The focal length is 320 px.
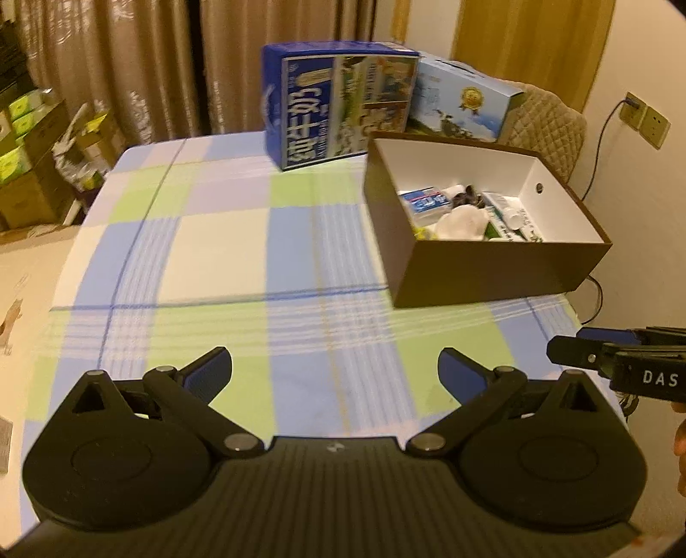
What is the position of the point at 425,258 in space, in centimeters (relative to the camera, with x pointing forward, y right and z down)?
(32.5, 9.4, -1.6)

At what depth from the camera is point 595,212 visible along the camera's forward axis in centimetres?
72.8

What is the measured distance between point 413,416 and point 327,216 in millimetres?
317

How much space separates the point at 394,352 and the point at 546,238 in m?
0.392

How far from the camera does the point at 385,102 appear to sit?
54.8 centimetres

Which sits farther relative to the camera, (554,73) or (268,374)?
(554,73)

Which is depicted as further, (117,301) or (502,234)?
(502,234)

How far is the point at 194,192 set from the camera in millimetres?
513

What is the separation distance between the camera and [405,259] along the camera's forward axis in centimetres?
33.8

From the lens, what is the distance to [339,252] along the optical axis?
0.449m

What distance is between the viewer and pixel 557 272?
377mm

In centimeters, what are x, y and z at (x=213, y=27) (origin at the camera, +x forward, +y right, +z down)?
(101.2, -52.2, -106.2)

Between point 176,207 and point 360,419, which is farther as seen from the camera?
point 176,207

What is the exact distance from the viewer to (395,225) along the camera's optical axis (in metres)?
0.367

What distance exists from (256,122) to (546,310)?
4.946 ft

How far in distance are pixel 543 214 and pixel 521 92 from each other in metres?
0.257

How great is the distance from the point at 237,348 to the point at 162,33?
142.6cm

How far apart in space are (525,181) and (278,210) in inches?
18.97

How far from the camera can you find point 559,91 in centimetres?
63.4

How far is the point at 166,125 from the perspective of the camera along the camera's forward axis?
1.331 meters

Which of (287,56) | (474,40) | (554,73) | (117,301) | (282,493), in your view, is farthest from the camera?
(554,73)

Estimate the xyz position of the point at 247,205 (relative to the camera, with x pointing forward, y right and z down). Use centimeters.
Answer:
(50.0, -14.0, -11.1)

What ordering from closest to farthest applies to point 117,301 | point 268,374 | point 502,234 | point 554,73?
1. point 268,374
2. point 117,301
3. point 502,234
4. point 554,73
